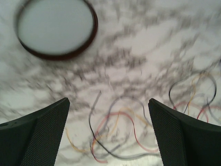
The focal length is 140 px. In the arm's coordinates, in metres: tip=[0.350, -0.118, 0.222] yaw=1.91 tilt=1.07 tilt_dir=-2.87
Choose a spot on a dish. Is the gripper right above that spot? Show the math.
Dish: pixel (56, 27)
Where the gripper would land: (97, 105)
Offset right in the image ≈ -0.109 m
Offset up in the image ≈ 0.194 m
Image right, in the arm's axes = (cos(yaw), sin(yaw)) = (cos(1.91), sin(1.91)) = (-0.333, 0.943)
Image up, in the arm's axes = (-sin(yaw), cos(yaw)) = (-0.943, -0.333)
Move = offset right × image right + offset up × image up = -0.109 × (-0.333, 0.943) + 0.194 × (-0.943, -0.333) = (-0.147, -0.167) m
Target = tip + move = (0.350, -0.118) + (-0.147, -0.167) = (0.203, -0.285) m
Distance to move = √((-0.147)² + (-0.167)²) = 0.222 m
Lined up (within 0.02 m)? 0.222 ≥ 0.02, so no
